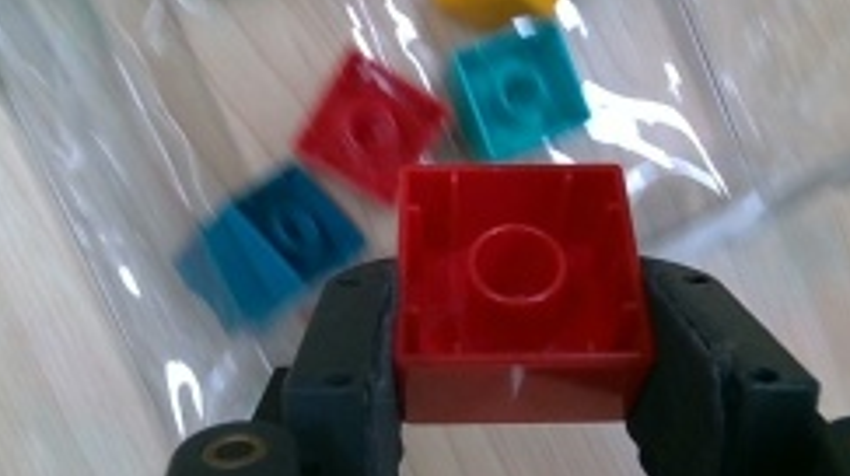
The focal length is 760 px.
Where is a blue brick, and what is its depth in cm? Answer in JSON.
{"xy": [281, 239], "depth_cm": 19.1}
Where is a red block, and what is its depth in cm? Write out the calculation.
Position in the image: (561, 337)
Opposite edges: (524, 166), (524, 421)
Size in pixels = 421 - 166 = 255 px
Real size ~ 3.3 cm
Distance = focal length * real size / size in pixels = 760 * 3.3 / 255 = 9.8 cm
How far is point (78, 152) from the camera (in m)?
0.20
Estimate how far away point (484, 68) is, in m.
0.21
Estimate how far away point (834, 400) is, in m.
0.25
